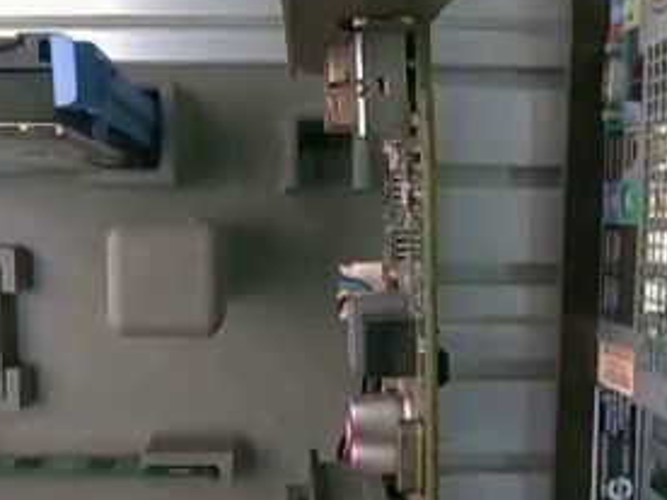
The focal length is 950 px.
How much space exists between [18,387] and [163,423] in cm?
5.9

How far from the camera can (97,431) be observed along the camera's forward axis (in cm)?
38.3

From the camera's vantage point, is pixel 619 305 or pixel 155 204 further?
pixel 155 204

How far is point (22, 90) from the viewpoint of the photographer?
9.07 inches

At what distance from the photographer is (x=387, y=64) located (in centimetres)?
13.4

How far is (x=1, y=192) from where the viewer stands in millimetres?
378

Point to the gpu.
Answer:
[407, 291]

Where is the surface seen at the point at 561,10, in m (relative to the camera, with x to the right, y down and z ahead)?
(0.091, -0.095, 0.390)

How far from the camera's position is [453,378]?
394mm

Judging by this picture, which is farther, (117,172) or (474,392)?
(474,392)

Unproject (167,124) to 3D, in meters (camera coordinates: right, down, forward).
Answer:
(-0.059, -0.044, 0.344)

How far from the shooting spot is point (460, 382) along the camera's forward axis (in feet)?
1.293

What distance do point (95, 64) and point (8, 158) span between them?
98 millimetres

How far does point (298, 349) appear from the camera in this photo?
38.7 centimetres

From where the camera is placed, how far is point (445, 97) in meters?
0.390

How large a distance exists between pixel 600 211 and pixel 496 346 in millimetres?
69

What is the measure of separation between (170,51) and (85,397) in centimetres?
14.3
